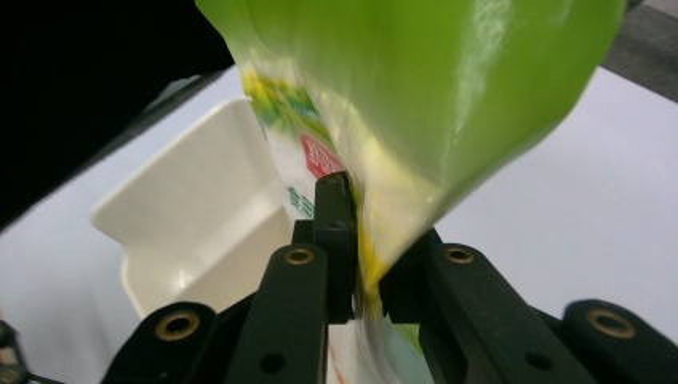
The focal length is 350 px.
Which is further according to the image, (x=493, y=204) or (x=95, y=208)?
(x=493, y=204)

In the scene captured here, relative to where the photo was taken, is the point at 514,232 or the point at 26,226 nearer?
the point at 514,232

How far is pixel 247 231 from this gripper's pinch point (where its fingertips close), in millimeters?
170

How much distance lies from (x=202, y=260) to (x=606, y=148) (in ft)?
1.016

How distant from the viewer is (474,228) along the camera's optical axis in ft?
0.822

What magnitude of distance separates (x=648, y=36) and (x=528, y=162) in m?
1.172

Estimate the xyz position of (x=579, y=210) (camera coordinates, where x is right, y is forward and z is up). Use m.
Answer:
(0.167, 0.238, -0.013)

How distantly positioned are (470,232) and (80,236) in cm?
33.8

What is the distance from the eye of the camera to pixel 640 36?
1.032 m

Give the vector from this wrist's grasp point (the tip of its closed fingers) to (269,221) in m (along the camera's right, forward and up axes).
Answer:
(-0.053, 0.113, -0.013)

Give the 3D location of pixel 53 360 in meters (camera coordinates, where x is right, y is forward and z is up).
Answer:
(-0.221, 0.268, -0.131)

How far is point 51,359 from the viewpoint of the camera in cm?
26.9

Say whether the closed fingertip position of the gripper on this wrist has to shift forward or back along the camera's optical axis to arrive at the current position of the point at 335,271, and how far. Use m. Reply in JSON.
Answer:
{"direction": "back", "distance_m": 0.034}

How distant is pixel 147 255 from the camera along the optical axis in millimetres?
233

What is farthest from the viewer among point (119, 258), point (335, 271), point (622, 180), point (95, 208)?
point (119, 258)

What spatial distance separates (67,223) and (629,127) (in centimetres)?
48.4

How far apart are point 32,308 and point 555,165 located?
438mm

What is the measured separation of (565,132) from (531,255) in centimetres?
10.7

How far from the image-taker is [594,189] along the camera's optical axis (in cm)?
24.2

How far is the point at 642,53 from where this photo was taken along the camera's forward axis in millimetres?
1004

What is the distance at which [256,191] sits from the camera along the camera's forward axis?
26.1cm

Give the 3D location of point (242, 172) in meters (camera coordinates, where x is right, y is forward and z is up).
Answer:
(-0.068, 0.247, 0.014)

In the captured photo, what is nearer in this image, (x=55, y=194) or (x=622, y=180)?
(x=622, y=180)

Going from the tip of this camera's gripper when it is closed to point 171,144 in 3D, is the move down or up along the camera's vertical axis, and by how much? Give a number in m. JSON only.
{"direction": "up", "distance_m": 0.035}

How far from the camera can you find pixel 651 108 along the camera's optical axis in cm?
26.1

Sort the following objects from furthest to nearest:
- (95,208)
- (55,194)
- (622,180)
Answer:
(55,194) → (622,180) → (95,208)

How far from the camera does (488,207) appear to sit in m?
0.255
